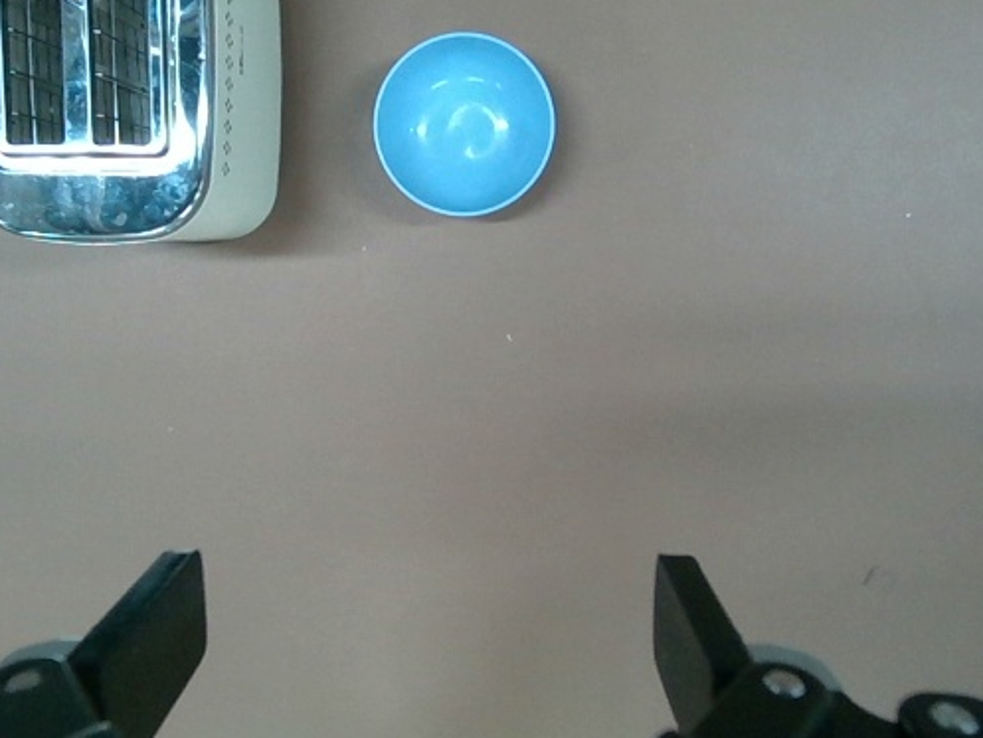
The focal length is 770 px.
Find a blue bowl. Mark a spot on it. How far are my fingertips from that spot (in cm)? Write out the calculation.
Where the fingertips would meet: at (428, 601), depth ≈ 16.4 cm
Blue bowl: at (463, 109), depth ≈ 60.2 cm
Ahead = object depth - fingertip depth = 60.2 - 16.4 = 43.8 cm
Right of the fingertips ≈ 0.0 cm
Down from the fingertips ≈ -22.0 cm
Distance = √(ahead² + right² + down²) = √(43.8² + 0.0² + (-22.0)²) = 49.0 cm
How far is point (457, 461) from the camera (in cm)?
64.2
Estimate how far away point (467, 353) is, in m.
0.63
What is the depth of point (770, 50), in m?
0.60
